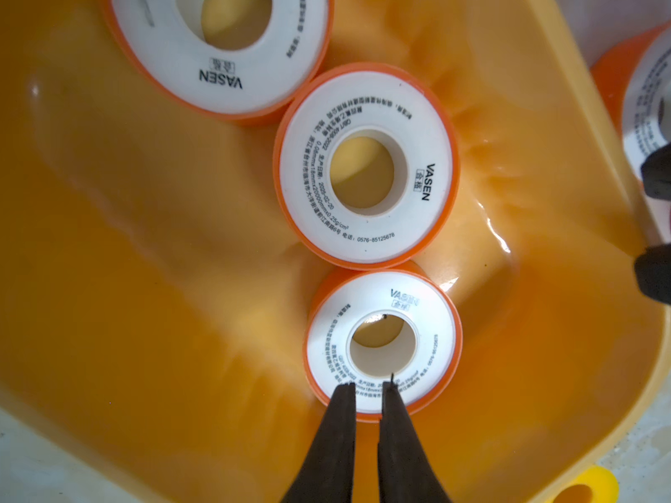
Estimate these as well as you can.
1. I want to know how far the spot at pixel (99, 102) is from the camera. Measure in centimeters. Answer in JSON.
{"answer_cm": 11.6}
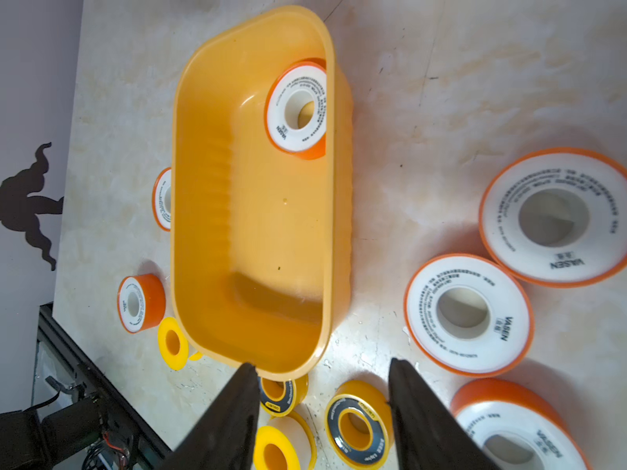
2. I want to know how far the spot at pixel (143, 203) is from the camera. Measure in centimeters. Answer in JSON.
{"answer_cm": 39.3}
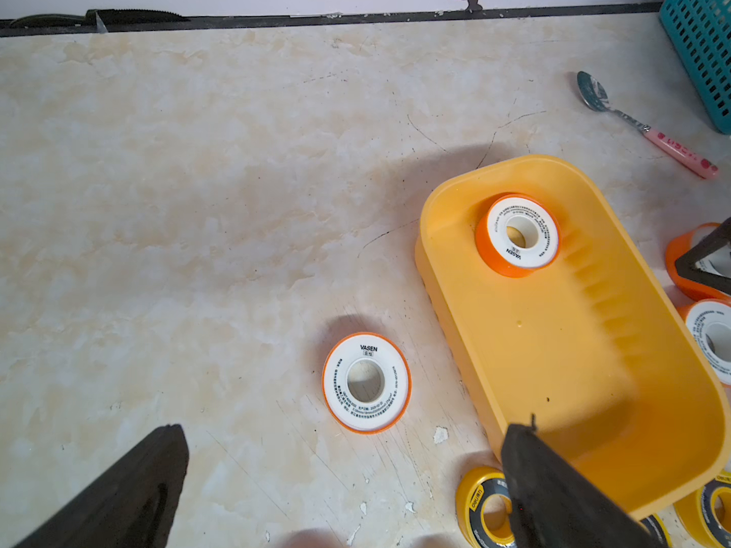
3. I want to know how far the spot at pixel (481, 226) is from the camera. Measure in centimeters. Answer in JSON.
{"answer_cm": 32.9}
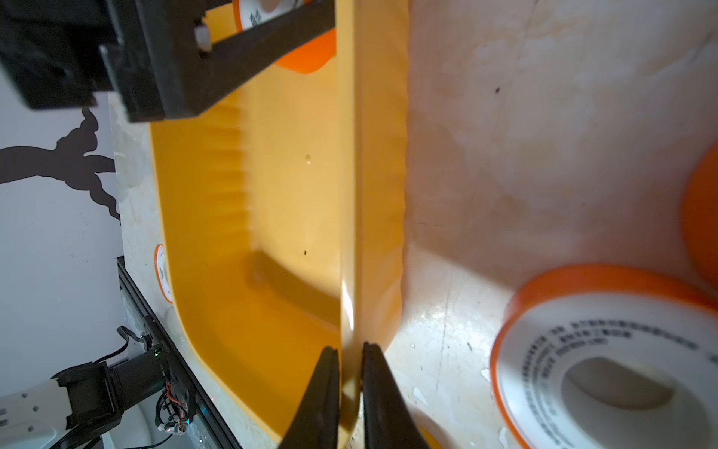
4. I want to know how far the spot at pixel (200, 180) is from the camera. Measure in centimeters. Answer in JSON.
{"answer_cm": 18.4}
